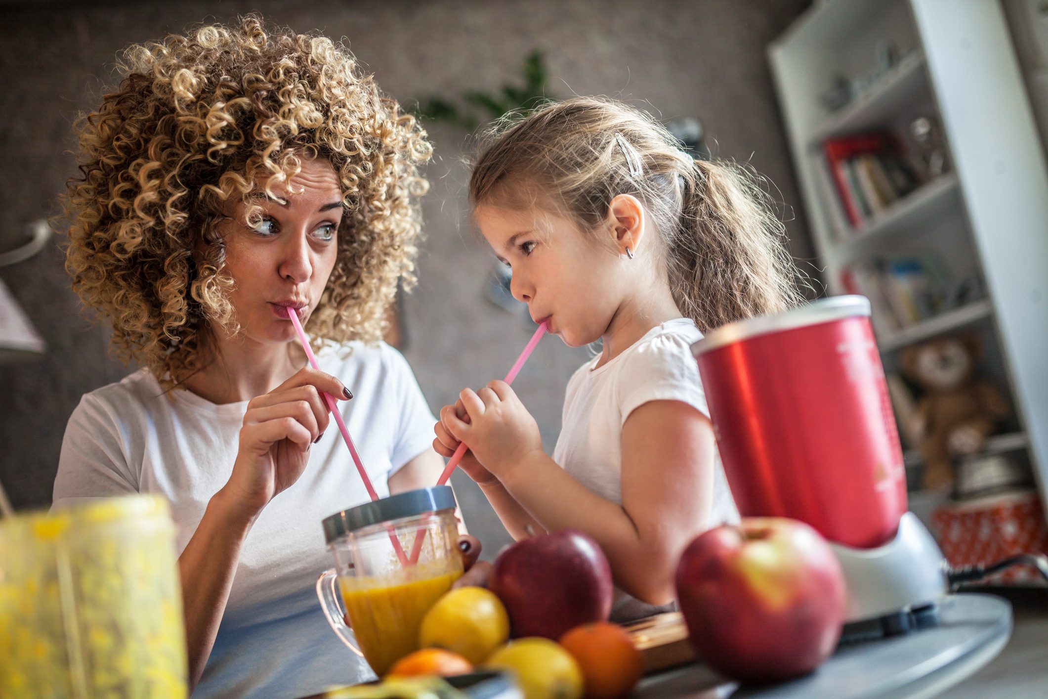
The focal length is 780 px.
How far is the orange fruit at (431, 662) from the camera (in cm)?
47.8
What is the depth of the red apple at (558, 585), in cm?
59.7
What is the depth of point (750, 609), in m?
0.463
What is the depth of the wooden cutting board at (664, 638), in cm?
57.9
